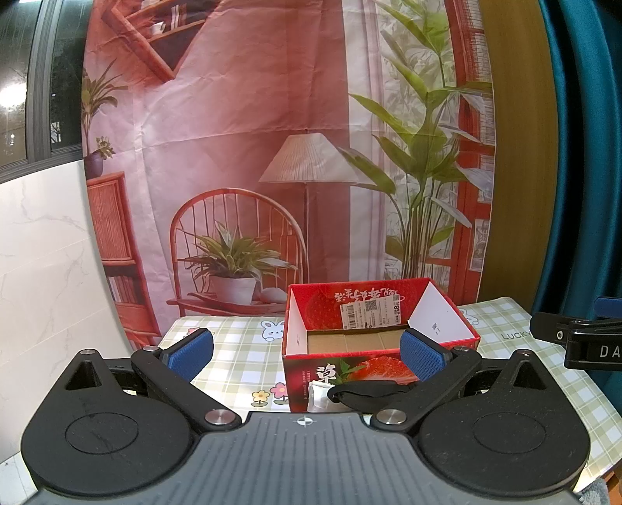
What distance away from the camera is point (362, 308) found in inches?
23.02

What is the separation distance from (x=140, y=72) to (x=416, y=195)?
2.615 feet

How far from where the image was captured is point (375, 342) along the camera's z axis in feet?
1.885

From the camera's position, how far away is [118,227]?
76.0 cm

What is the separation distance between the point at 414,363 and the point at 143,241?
0.846 metres

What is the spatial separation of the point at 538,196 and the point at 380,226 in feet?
1.573

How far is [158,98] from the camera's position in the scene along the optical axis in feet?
1.972

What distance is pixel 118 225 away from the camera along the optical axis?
29.83 inches

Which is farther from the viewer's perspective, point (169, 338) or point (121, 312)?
point (121, 312)

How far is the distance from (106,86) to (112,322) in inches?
33.42

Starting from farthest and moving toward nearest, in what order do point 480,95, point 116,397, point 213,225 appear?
1. point 213,225
2. point 480,95
3. point 116,397

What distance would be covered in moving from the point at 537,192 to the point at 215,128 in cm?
86.4

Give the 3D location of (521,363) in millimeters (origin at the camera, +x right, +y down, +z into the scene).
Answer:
(72, 35, 71)

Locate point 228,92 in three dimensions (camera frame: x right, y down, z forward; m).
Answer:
(-0.181, -0.395, 0.589)

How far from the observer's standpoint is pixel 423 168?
614 mm

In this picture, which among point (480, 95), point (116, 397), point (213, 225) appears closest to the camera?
point (116, 397)

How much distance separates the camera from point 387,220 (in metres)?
0.678

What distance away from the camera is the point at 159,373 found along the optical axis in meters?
0.076

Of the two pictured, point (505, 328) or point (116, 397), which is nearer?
point (116, 397)

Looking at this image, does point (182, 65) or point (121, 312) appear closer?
point (182, 65)

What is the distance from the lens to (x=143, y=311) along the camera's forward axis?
0.870m

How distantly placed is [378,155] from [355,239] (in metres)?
0.212

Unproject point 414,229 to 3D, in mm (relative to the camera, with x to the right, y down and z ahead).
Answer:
(269, -74, 676)
